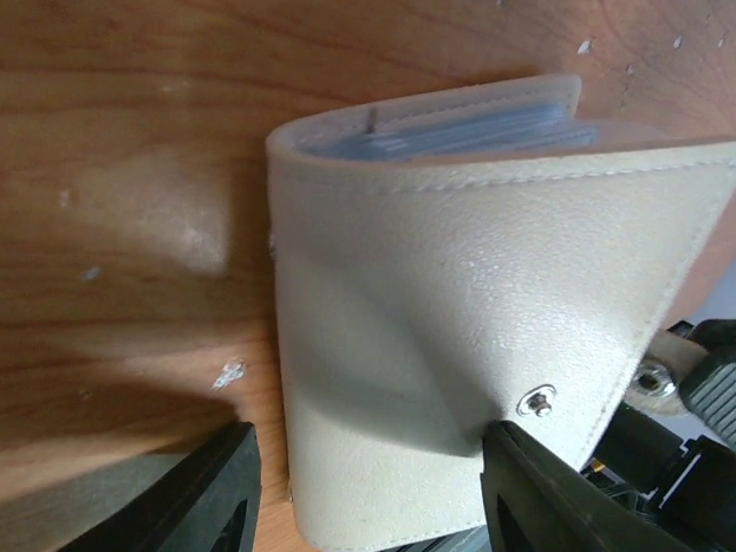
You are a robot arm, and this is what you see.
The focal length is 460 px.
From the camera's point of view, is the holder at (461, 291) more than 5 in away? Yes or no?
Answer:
No.
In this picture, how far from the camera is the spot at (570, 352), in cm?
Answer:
Approximately 8.8 cm.
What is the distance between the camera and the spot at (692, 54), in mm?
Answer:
Approximately 154 mm.
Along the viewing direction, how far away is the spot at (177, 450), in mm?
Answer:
Approximately 86 mm.
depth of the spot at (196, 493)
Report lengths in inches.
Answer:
Approximately 2.7 in.
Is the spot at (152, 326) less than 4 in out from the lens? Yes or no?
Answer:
Yes.
